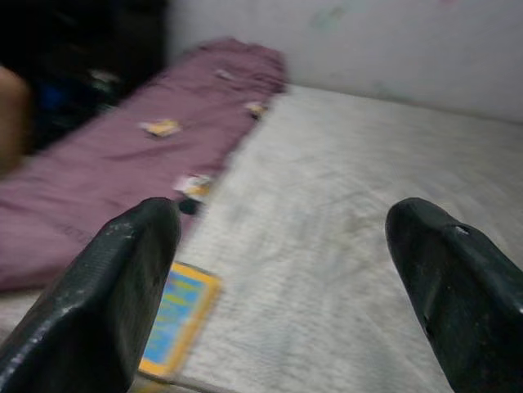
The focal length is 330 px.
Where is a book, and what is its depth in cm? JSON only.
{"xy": [176, 314], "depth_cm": 47.7}
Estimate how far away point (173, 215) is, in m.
0.098
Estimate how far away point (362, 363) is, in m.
0.461
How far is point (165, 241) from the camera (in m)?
0.091
